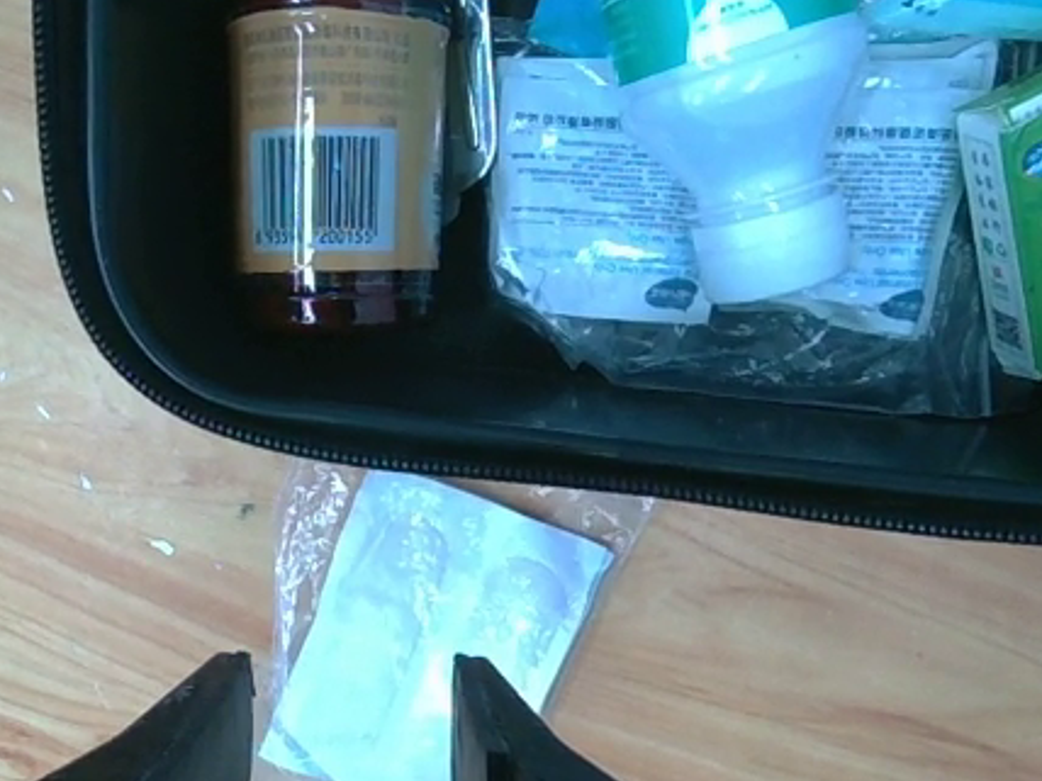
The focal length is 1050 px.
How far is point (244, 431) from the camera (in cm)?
17.9
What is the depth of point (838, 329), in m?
0.226
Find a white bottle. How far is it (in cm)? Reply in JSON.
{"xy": [731, 35], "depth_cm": 17.8}
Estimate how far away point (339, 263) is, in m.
0.204
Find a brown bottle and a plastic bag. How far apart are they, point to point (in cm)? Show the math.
Brown bottle: pixel (337, 37), depth ≈ 19.3 cm
Plastic bag: pixel (432, 570), depth ≈ 26.7 cm
Offset in the image plane ≈ 10.2 cm
Depth offset = 26.7 − 19.3 = 7.4 cm
Distance = √(offset in the image plane² + depth offset²) = √(10.2² + 7.4²) = 12.6 cm
